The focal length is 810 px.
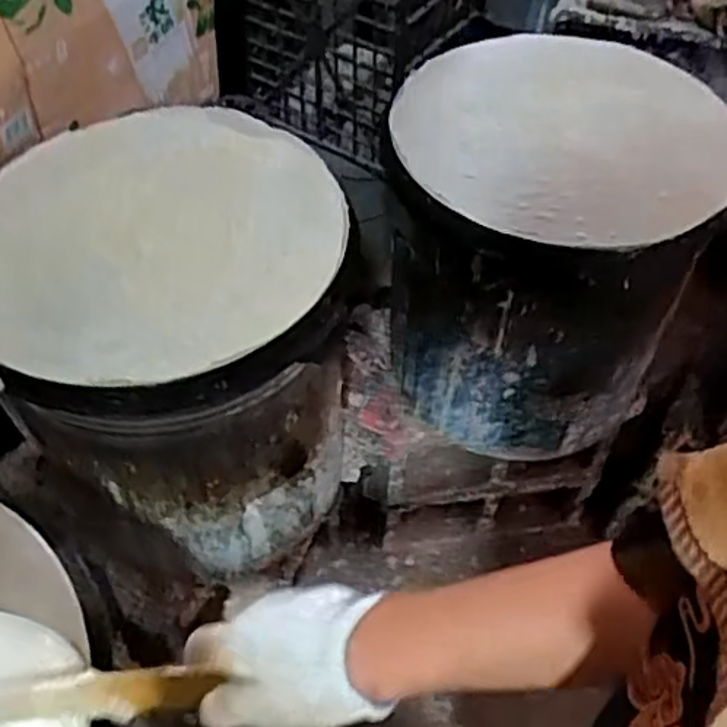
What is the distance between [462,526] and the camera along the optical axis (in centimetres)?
143.6

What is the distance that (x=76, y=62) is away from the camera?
98.8 centimetres

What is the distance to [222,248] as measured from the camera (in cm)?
78.6

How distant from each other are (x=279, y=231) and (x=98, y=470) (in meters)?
0.295

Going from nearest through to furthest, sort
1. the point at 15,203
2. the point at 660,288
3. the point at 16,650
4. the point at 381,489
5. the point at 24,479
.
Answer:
the point at 16,650
the point at 15,203
the point at 660,288
the point at 24,479
the point at 381,489

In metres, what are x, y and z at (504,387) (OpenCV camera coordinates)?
(0.170, 0.029, 0.988)

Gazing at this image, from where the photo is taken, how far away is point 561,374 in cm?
95.5

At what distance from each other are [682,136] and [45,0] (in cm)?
71.8

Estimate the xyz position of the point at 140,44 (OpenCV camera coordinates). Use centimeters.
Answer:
(-28.8, -41.2, 106.0)

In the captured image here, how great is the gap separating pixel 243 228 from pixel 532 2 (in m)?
0.942

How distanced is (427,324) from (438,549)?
602 millimetres

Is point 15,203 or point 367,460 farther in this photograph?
point 367,460

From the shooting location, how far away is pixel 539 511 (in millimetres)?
1430

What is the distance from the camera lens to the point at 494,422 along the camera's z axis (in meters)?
1.052

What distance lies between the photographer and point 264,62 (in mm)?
1465

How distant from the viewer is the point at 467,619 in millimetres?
439

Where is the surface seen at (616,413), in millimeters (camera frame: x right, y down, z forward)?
(336, 67, 1085)

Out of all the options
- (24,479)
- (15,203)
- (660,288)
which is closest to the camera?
(15,203)

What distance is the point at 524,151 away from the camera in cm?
86.9

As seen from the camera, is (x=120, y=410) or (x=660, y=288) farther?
(x=660, y=288)

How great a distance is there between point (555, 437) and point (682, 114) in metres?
0.413

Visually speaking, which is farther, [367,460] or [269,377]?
[367,460]

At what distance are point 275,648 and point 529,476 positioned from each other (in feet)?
2.954
